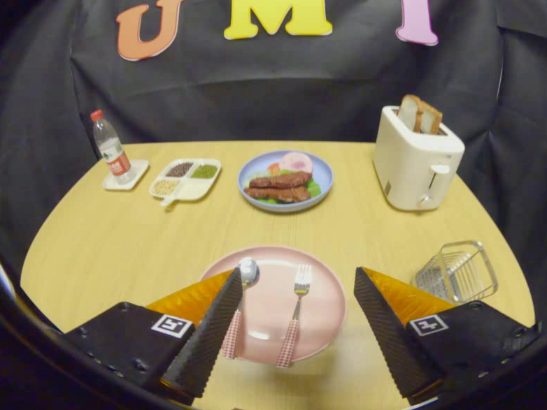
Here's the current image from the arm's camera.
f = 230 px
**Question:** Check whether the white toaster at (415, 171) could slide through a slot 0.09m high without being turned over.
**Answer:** No.

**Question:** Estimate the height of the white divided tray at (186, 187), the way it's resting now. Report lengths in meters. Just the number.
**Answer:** 0.016

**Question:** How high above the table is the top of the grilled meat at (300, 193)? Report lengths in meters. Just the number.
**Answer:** 0.038

